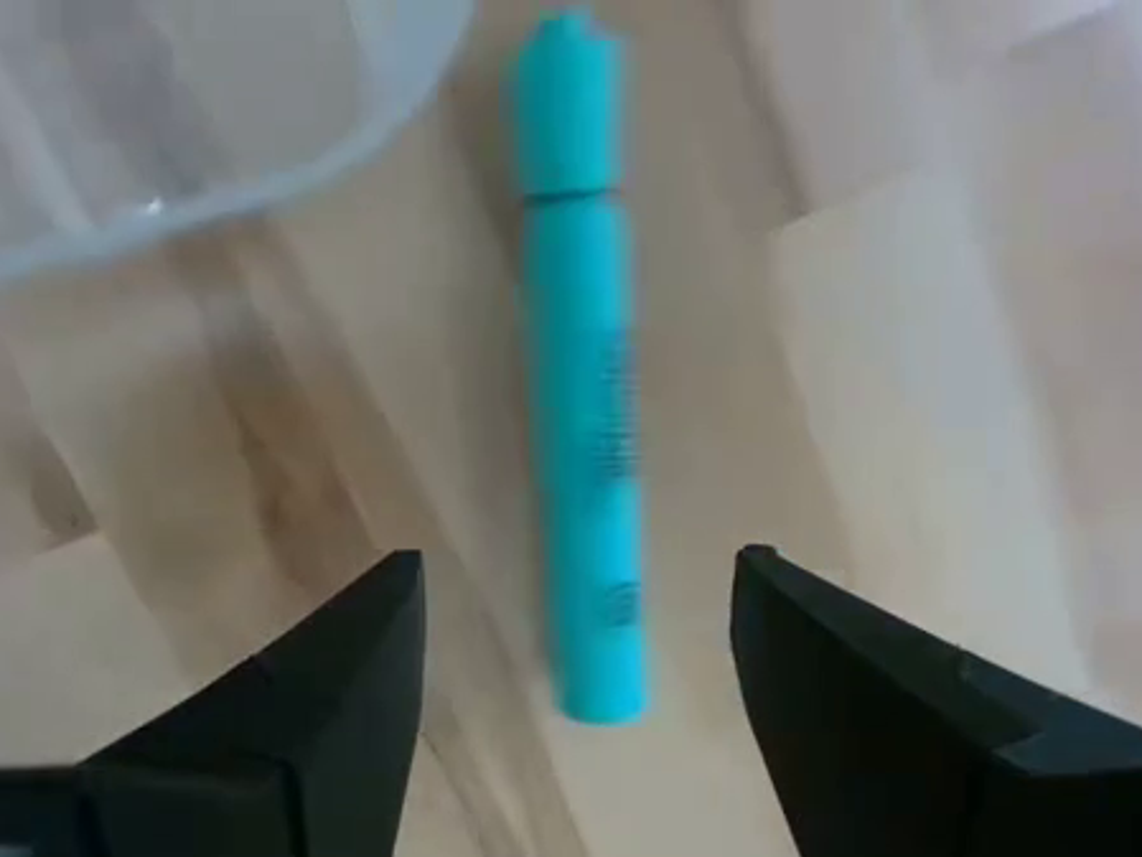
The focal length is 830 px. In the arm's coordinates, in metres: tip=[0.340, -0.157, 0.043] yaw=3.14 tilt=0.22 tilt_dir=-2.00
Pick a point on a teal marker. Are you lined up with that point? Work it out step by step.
Teal marker: at (565, 72)
Where the gripper would land: (553, 517)
Offset right in the image ≈ 0.001 m
Offset up in the image ≈ 0.075 m
Image right, in the arm's axes = (cos(yaw), sin(yaw)) = (cos(3.14), sin(3.14)) = (-1.000, 0.002)
Image up, in the arm's axes = (-sin(yaw), cos(yaw)) = (-0.002, -1.000)
Move = offset right × image right + offset up × image up = 0.001 × (-1.000, 0.002) + 0.075 × (-0.002, -1.000) = (-0.001, -0.075) m
Goal = tip + move = (0.340, -0.157) + (-0.001, -0.075) = (0.339, -0.232) m
Length of the move = √((-0.001)² + (-0.075)²) = 0.075 m
Lined up (within 0.02 m)? 0.075 ≥ 0.02, so no
